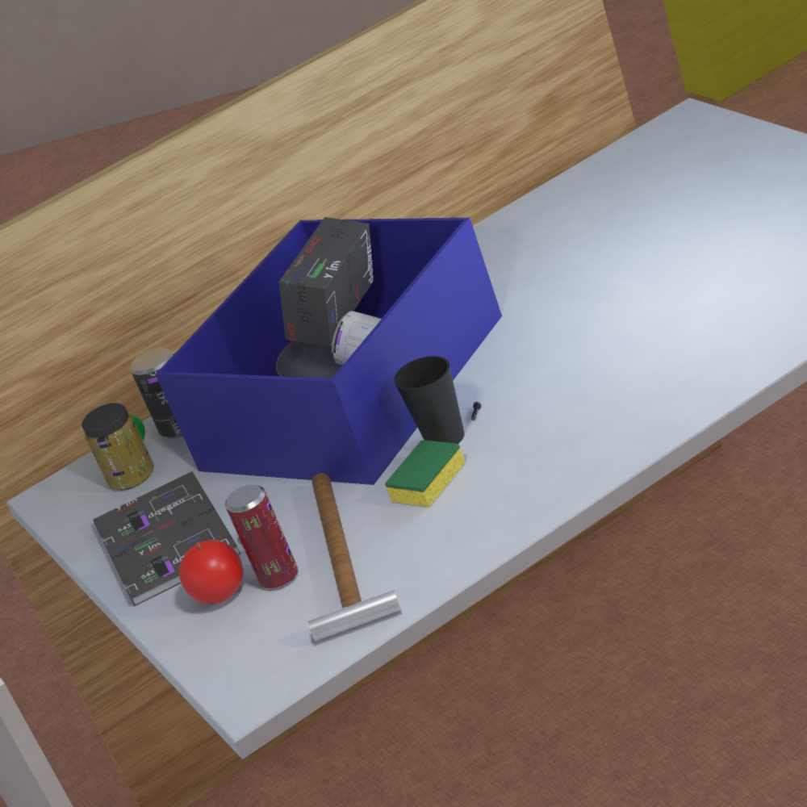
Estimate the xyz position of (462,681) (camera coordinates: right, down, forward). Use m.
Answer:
(0.108, 0.505, 3.464)

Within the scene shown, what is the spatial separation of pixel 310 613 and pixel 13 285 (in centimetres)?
86.5

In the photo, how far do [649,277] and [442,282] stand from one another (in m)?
0.320

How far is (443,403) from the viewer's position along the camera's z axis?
2.516 meters

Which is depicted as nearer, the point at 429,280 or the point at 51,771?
the point at 51,771

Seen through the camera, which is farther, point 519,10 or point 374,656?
point 519,10

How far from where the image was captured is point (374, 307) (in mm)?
2913

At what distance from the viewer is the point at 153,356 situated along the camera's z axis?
2768 mm

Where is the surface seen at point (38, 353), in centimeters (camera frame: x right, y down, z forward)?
(-57.0, -7.7, 297.6)

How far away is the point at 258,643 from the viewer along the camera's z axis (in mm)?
2332

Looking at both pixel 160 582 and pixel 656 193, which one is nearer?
pixel 160 582

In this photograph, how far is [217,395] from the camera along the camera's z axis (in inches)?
101.65

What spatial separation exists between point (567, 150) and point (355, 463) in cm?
105.7

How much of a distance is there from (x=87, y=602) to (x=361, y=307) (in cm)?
70.8

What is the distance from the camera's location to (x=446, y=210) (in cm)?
328.5

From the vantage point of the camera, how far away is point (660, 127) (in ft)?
10.362

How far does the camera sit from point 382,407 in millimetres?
2552
